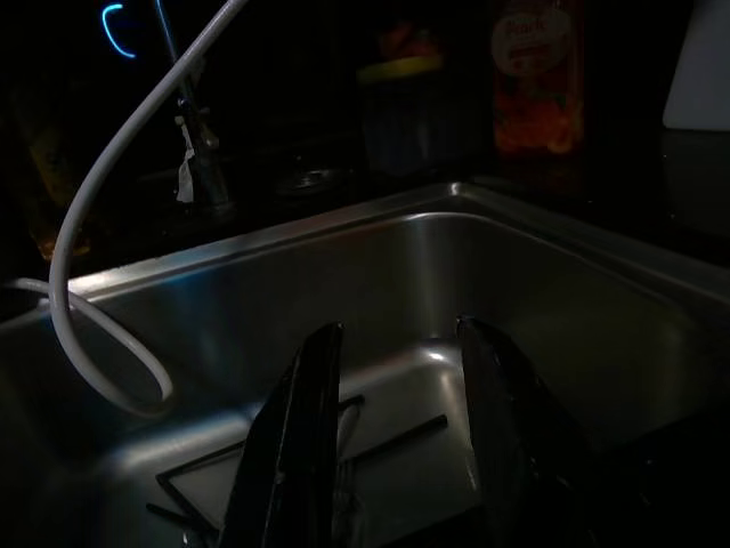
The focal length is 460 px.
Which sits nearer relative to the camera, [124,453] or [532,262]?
[532,262]

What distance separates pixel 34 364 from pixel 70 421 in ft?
0.23

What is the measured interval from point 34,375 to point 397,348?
0.38 m

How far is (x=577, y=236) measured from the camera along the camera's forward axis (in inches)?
13.88

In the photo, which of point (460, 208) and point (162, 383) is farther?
point (460, 208)

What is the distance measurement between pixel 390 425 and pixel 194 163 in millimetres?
345

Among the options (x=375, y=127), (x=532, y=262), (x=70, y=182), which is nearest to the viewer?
(x=532, y=262)

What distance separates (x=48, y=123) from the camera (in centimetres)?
43.9

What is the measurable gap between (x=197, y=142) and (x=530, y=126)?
0.35 metres

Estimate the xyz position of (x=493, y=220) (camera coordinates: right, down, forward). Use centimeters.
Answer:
(12.5, -4.0, 44.1)

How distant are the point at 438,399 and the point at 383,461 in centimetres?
9.6

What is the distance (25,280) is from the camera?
434 millimetres

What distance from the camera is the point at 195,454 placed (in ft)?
1.57

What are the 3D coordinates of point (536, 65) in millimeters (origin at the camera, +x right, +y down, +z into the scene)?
(174, -199, 458)

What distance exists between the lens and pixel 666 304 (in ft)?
0.91

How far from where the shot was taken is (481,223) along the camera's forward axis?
45.5cm

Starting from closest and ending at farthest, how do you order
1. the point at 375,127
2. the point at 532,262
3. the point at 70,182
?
the point at 532,262 → the point at 70,182 → the point at 375,127

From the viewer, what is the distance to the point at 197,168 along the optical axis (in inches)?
18.57

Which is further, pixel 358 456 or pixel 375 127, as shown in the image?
pixel 375 127

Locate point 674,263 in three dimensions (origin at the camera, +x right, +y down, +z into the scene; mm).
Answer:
(195, 1, 282)

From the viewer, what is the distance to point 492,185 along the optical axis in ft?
1.58

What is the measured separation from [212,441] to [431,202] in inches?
14.11

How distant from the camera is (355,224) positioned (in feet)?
1.65
